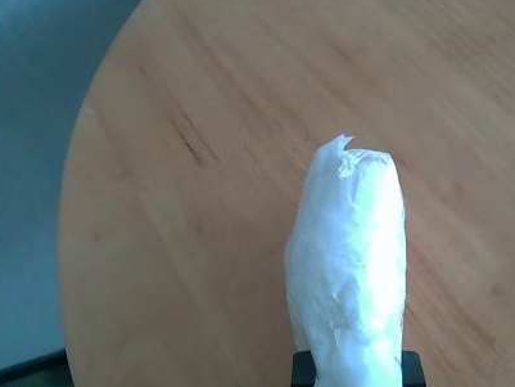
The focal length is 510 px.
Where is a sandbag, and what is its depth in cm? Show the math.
Position in the image: (349, 286)
Opposite edges: (287, 296), (405, 296)
Apparent span = 405 − 287 = 118 px
Actual span ≈ 4.1 cm
Distance from the camera = focal length × actual span / apparent span = 510 × 4.1 / 118 = 17.7 cm
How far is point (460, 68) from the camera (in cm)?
27.8
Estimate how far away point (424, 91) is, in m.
0.27
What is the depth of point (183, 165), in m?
0.26
